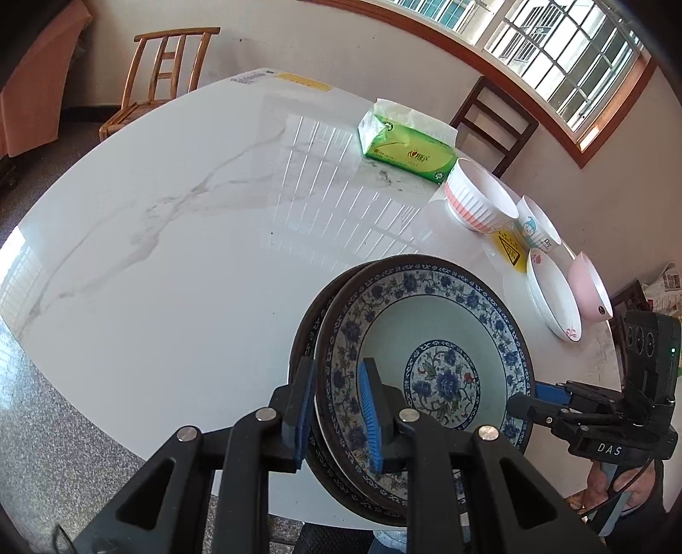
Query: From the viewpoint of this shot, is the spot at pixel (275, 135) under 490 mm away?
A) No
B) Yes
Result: B
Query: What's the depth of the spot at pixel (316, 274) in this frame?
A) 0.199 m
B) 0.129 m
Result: A
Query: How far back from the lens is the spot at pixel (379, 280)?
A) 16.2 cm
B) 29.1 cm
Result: A
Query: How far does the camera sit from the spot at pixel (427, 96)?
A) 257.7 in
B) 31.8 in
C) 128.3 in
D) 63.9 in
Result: B
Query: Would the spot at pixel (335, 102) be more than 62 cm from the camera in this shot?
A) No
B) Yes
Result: A
